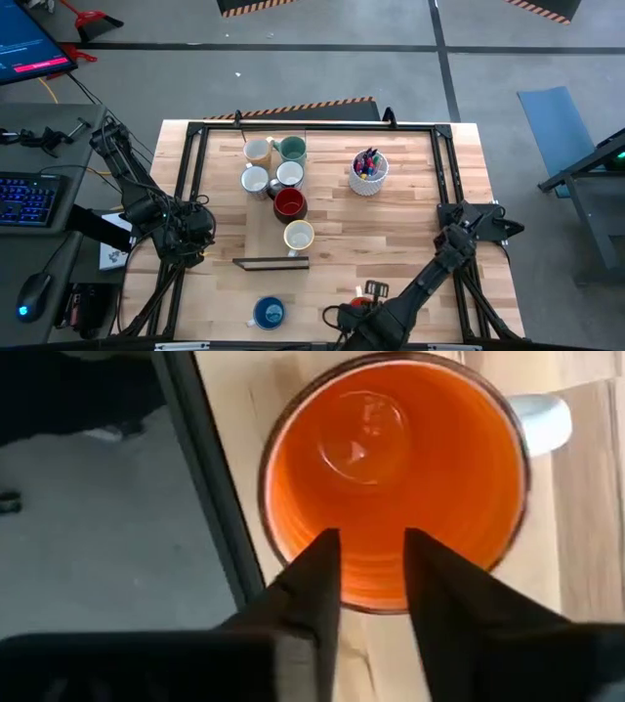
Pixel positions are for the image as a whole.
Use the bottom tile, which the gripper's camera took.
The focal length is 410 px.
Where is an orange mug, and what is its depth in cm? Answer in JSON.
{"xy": [395, 476], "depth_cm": 22.3}
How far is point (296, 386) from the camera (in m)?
0.218
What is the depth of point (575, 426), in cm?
23.4
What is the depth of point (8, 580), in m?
1.087
